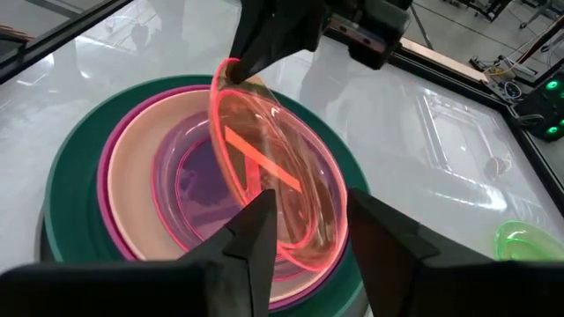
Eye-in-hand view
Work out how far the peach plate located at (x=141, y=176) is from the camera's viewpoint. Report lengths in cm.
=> 19.7
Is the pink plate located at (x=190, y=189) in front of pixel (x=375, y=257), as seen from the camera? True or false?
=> False
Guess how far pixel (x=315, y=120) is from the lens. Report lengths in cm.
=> 31.0
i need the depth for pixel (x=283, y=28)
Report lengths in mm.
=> 195
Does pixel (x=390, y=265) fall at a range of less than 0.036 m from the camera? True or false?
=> False
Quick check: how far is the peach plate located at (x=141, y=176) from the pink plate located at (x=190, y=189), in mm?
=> 35
